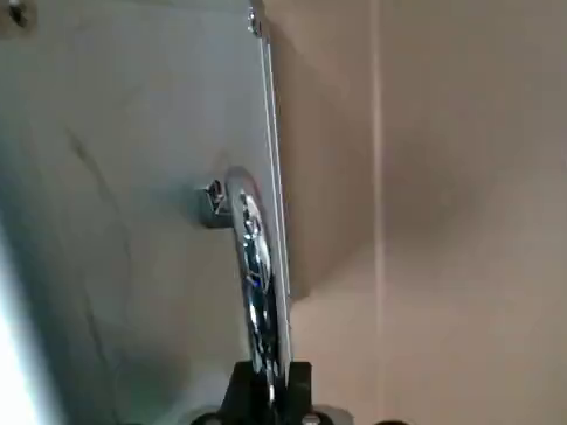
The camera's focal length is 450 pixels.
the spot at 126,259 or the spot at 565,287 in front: The spot at 126,259.
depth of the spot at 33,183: 12.6 cm.
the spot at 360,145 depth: 33.8 cm.
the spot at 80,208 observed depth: 14.1 cm.
